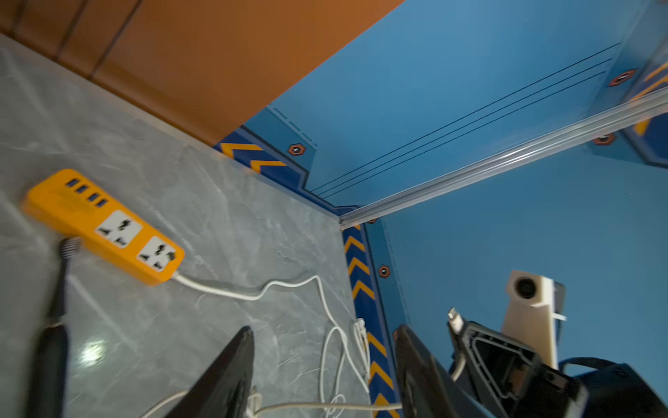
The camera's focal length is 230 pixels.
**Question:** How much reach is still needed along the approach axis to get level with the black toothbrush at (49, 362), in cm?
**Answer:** Around 7 cm to go.

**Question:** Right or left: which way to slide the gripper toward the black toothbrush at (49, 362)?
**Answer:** Going by the photo, left.

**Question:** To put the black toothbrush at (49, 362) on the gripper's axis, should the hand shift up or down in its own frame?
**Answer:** The gripper should go down.

